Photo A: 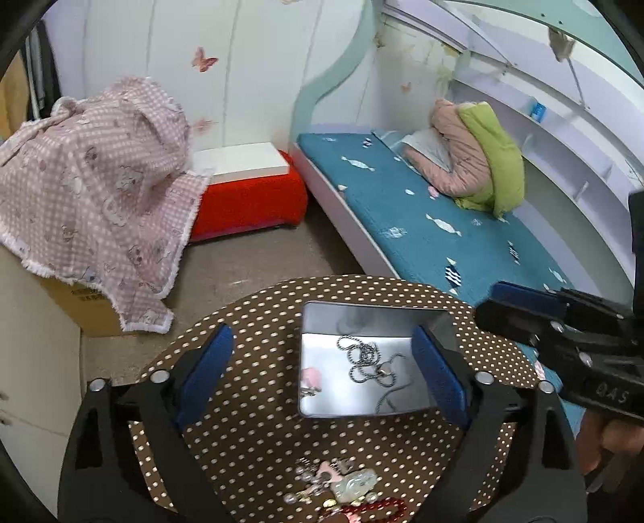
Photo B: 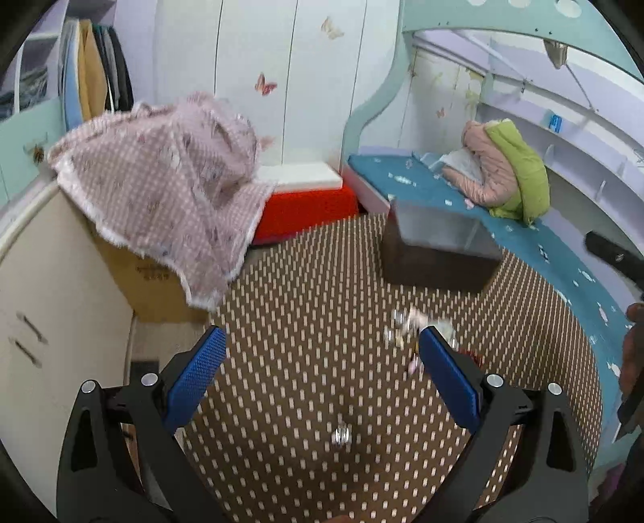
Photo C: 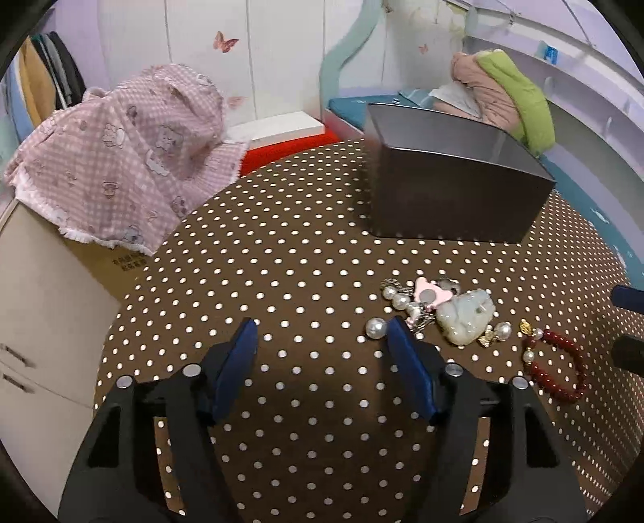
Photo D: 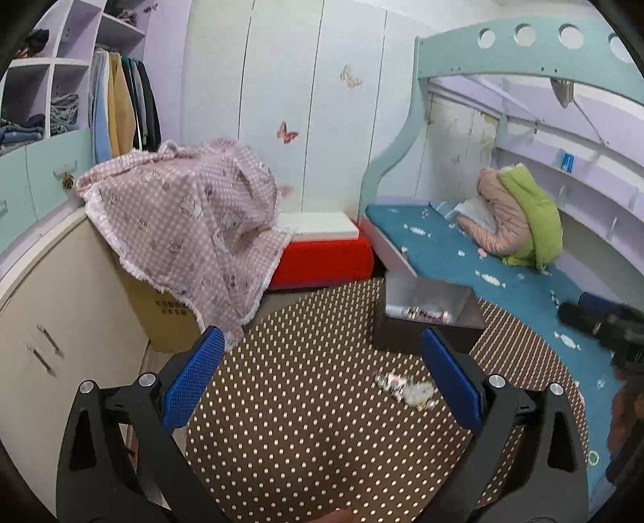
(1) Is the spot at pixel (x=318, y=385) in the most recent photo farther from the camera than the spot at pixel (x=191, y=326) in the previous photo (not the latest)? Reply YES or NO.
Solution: YES.
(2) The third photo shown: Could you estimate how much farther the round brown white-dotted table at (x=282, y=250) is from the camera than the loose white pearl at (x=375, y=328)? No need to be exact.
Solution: 4 cm.
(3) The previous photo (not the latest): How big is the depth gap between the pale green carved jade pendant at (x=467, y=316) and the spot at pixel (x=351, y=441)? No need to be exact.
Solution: 3 cm.
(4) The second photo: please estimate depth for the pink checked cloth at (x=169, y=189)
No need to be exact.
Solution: 58 cm.
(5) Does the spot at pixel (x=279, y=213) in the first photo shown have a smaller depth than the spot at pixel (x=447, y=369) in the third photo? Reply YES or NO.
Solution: NO.
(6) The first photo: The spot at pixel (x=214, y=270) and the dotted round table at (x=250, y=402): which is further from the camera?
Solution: The spot at pixel (x=214, y=270).
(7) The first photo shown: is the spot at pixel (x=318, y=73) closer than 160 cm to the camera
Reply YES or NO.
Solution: YES.
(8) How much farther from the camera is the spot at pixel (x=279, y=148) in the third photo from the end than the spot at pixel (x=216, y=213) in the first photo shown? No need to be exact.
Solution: 30 cm.
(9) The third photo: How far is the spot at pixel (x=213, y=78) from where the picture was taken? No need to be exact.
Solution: 91 cm.
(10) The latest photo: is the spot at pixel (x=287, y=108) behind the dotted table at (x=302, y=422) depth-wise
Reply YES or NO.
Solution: YES.
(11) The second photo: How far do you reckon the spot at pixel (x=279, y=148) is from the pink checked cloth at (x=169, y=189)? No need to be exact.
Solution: 92 cm.
